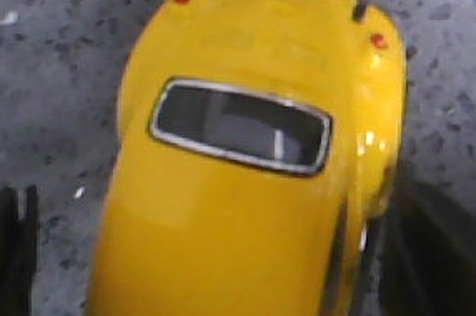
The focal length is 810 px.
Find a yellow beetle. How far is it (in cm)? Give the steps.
Position in the image: (263, 102)
Edge pixels: (103, 217), (359, 262)
Size in the image = sqrt((359 - 103)**2 + (262 - 217)**2) = 260 px
Real size ~ 3.6 cm
Depth = focal length * real size / size in the image = 810 * 3.6 / 260 = 11.2 cm
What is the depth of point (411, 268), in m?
0.107
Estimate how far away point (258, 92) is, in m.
0.114
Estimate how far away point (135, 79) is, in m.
0.127
